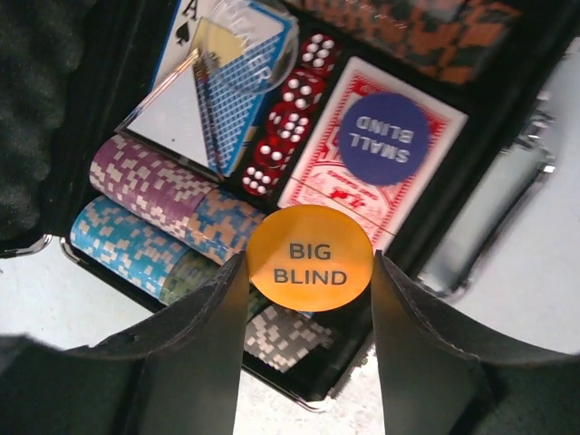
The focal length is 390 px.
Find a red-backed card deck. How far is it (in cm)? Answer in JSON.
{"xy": [323, 185], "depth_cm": 21.5}
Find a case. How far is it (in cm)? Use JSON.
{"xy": [43, 65], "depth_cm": 20.3}
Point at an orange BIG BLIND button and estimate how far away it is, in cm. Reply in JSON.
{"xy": [310, 251], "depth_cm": 14.7}
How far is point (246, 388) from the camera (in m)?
0.291
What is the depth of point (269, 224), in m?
0.145
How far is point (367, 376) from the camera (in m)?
0.266
